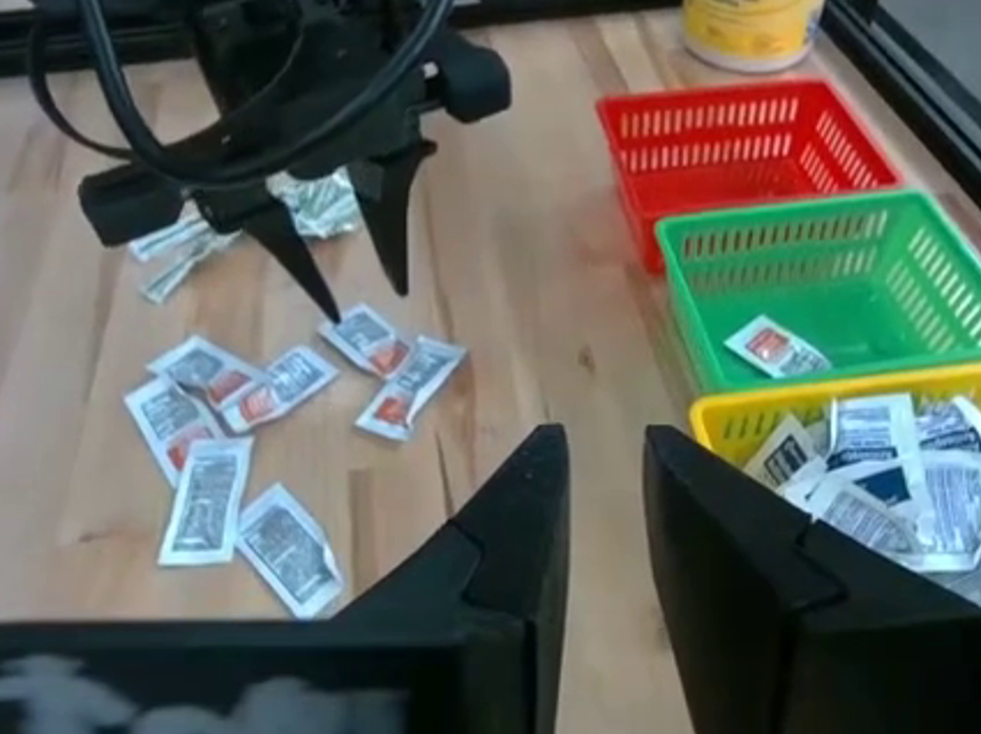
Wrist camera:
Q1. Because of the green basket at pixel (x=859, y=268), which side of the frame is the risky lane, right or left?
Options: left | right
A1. right

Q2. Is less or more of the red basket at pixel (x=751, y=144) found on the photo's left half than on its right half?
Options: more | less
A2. less

